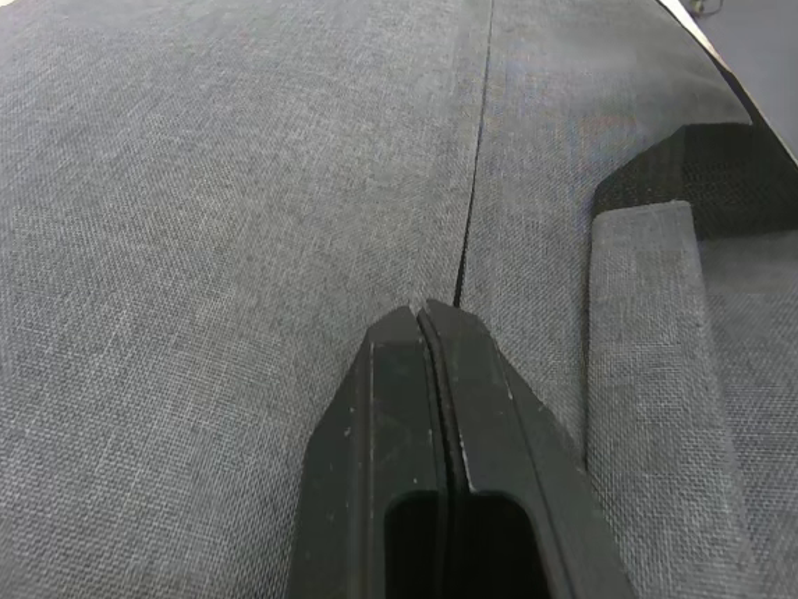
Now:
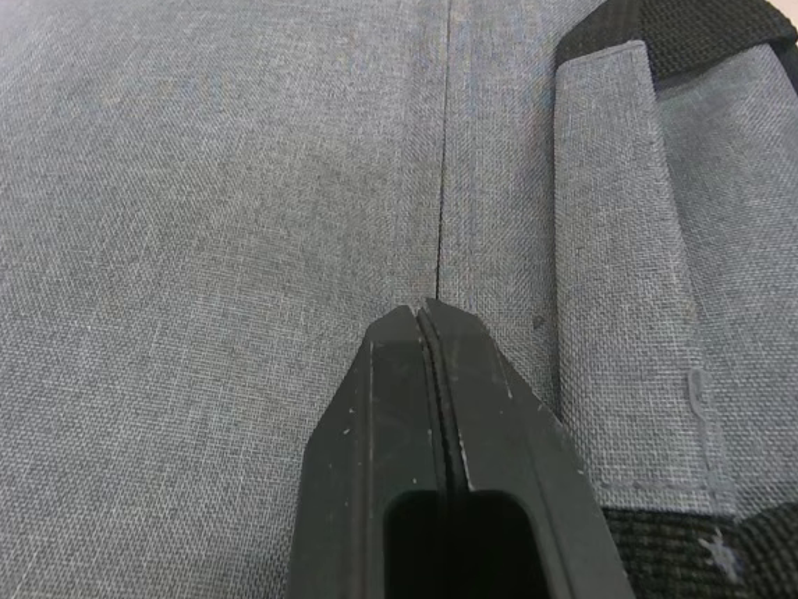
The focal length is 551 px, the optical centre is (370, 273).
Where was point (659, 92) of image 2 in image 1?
[698, 241]
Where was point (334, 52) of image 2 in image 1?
[358, 136]
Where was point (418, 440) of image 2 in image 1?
on the gripper
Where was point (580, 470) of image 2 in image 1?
on the gripper
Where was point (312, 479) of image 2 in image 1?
on the gripper
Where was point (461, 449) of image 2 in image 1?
on the gripper
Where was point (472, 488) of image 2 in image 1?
on the gripper
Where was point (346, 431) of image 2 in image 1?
on the gripper
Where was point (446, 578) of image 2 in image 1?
on the gripper
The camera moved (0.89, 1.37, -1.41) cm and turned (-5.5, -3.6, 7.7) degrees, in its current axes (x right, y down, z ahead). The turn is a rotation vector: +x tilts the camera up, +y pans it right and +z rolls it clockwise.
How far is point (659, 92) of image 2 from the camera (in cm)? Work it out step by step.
Match in image 1: (698, 241)
Lens distortion: small
With the camera's turn undone = (698, 241) rotated by (5.5, 3.6, -7.7) degrees = (741, 136)
Parallax in x = 741 - 659 = 82 px
Pixels from centre = 741 - 370 = 371 px
Depth = (focal length · move right - pixels from centre · move ahead) / parallax = (551 · 0.89 - 371 · (-1.41)) / 82 = (490.39 - (-523.11)) / 82 = 1013.5 / 82 = 12.4 cm
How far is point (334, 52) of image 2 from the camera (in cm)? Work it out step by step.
Match in image 1: (358, 136)
Lens distortion: small
With the camera's turn undone = (358, 136) rotated by (5.5, 3.6, -7.7) degrees = (370, 79)
Parallax in x = 370 - 334 = 36 px
Pixels from centre = 370 - 370 = 0 px
Depth = (focal length · move right - pixels from centre · move ahead) / parallax = (551 · 0.89 - 0 · (-1.41)) / 36 = (490.39 - 0) / 36 = 490.39 / 36 = 13.6 cm
